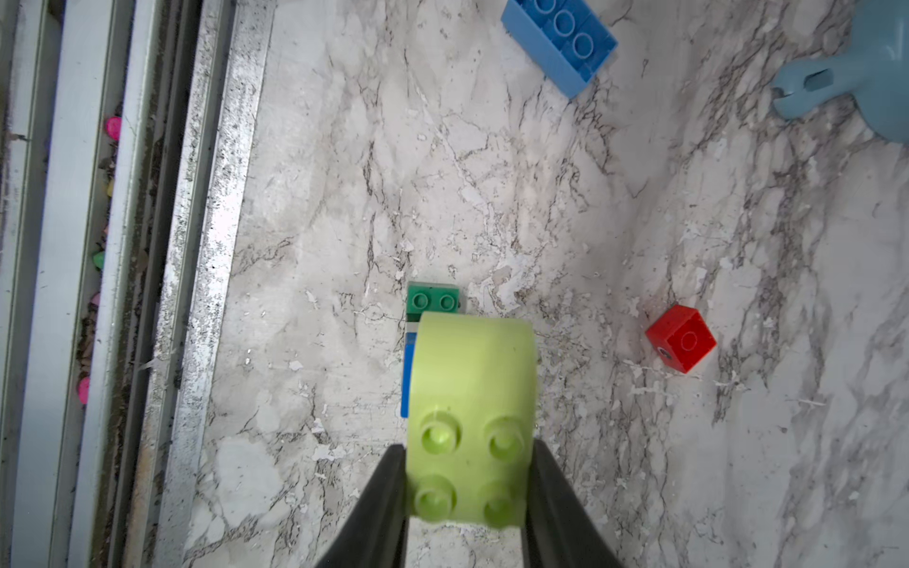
(1) Compared to 3 in, is the lime lego brick near (475, 356) wider? (Y/N)
Solution: N
(2) Of the two, the blue brick near (560, 32) and the lime lego brick near (475, 356), which one is farther back?
Solution: The blue brick
